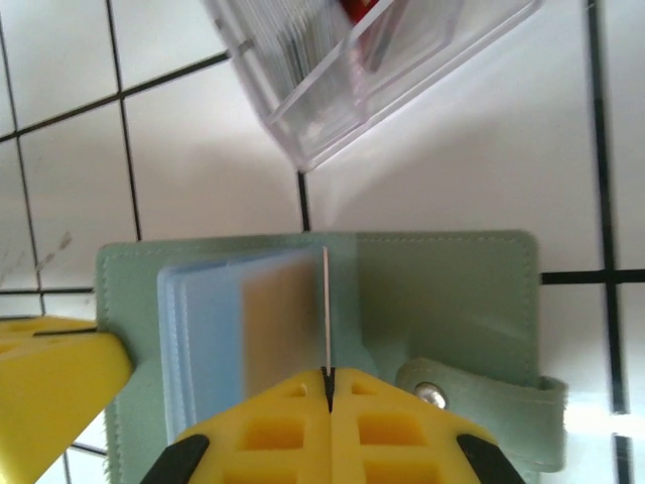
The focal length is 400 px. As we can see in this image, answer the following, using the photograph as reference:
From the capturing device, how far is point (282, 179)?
0.535 feet

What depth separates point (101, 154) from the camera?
0.213 m

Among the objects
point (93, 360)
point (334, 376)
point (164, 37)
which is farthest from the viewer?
point (164, 37)

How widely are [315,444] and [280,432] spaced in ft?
0.041

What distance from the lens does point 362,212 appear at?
0.489 ft

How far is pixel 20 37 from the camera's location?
0.771 ft

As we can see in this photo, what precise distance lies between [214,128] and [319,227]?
6.8 cm

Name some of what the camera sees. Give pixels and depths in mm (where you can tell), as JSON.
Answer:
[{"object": "silver snap", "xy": [433, 395]}, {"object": "card holder", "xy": [443, 291], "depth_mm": 116}]

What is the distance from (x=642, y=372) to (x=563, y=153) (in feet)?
0.222

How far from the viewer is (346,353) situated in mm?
133

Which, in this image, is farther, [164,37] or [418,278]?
[164,37]

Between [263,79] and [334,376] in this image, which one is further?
[263,79]

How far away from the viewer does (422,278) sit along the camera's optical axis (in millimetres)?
120

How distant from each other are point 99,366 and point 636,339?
15.3cm

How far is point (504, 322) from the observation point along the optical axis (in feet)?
0.358

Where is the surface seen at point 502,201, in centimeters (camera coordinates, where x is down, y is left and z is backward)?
(-1.4, -5.8, -12.7)

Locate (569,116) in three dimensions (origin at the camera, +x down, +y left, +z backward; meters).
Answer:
(-0.038, -0.073, -0.116)

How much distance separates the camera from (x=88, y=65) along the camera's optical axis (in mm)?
211
